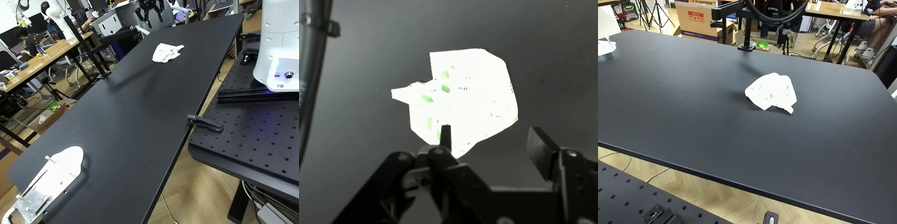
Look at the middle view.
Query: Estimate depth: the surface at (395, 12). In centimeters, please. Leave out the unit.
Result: 30.5
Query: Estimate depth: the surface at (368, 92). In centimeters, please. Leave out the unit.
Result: 34.1
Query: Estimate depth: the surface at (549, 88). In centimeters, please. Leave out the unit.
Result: 33.7
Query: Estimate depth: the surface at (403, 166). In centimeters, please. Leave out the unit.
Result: 10.8
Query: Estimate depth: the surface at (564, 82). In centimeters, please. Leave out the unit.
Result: 33.4
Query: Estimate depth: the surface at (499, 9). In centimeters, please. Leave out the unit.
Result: 30.3
